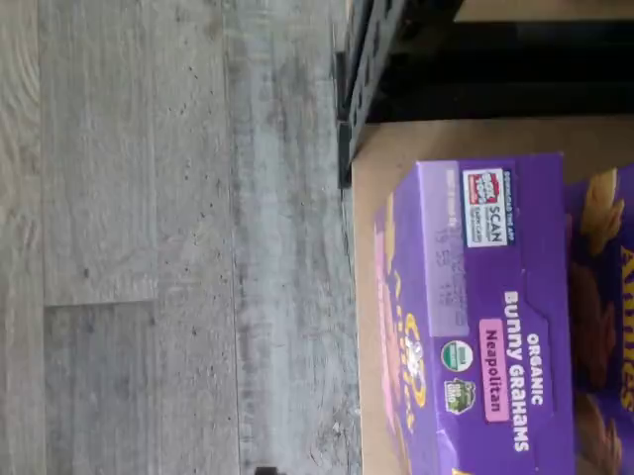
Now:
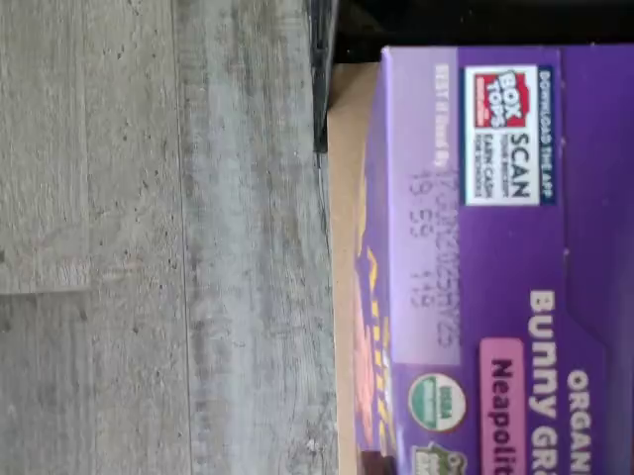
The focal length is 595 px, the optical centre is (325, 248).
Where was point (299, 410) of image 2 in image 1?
[326, 398]
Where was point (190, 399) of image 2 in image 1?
[238, 389]
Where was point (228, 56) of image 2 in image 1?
[269, 112]
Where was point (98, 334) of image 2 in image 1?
[164, 336]
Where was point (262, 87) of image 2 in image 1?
[296, 136]
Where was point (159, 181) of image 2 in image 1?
[214, 212]
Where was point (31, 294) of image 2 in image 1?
[109, 303]
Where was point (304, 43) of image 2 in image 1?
[331, 100]
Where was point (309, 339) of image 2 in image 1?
[334, 341]
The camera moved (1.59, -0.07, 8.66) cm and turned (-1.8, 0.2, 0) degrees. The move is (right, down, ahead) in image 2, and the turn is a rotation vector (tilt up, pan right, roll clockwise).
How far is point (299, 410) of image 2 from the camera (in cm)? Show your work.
Match in image 1: (326, 398)
Lens distortion: small
Without the rotation = (326, 398) rotated by (1.8, -0.2, 0) degrees = (324, 378)
Disparity in y = 378 - 410 = -32 px
Pixels from centre = 378 - 248 = 130 px
Depth = (focal length * move down - pixels from centre * move ahead) / disparity = (595 * (-0.07) - 130 * 8.66) / (-32) = (-41.65 - 1125.8) / (-32) = -1167.45 / (-32) = 36.5 cm
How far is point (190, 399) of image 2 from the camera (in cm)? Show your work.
Match in image 1: (238, 389)
Lens distortion: small
Without the rotation = (238, 389) rotated by (1.8, -0.2, 0) degrees = (236, 369)
Disparity in x = 236 - 190 = 46 px
Pixels from centre = 236 - 325 = -89 px
Depth = (focal length * move right - pixels from centre * move ahead) / disparity = (595 * 1.59 - (-89) * 8.66) / 46 = (946.05 - (-770.74)) / 46 = 1716.79 / 46 = 37.3 cm
